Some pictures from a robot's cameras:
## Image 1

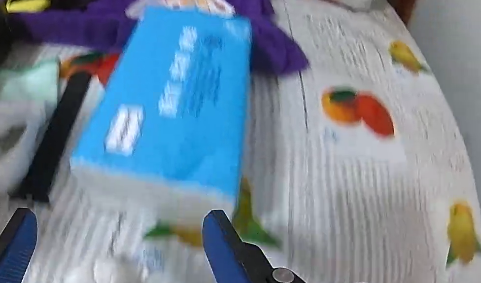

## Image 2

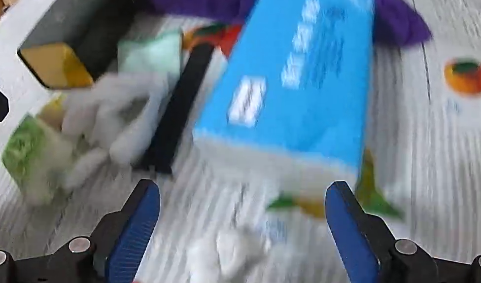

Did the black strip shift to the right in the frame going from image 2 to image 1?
No
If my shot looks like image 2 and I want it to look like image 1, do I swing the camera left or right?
Right
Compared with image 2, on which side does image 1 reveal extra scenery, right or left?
Right
